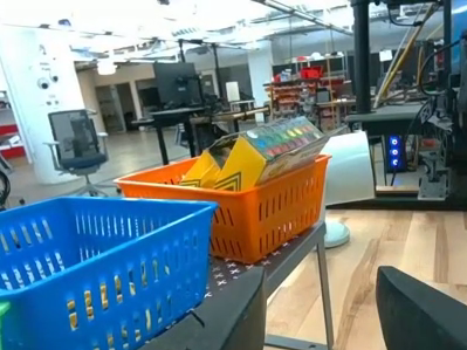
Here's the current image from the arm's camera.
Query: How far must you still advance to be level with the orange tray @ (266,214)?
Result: 14.7cm.
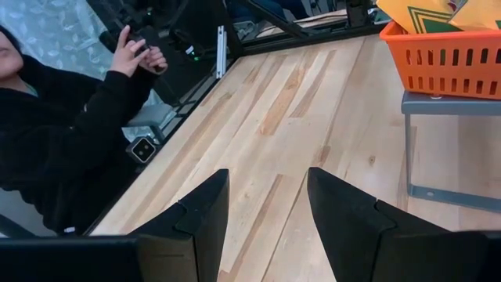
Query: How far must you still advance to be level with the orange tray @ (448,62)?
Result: 8.4cm.
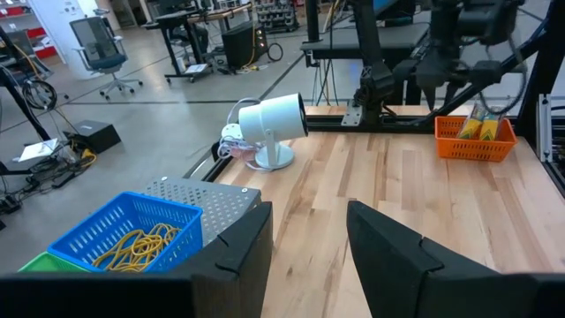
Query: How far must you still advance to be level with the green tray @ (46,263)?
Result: 17.4cm.
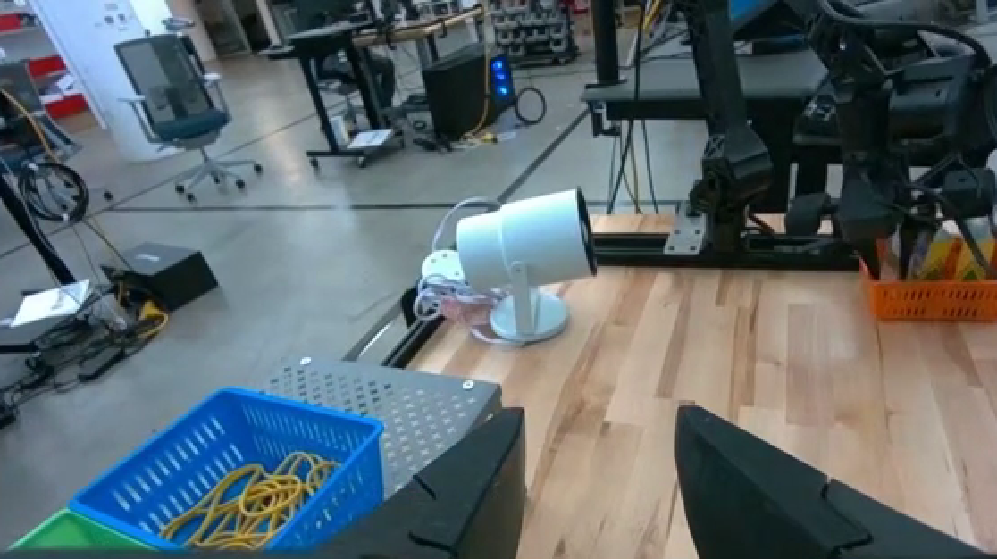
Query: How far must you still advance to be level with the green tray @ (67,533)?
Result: 17.6cm.
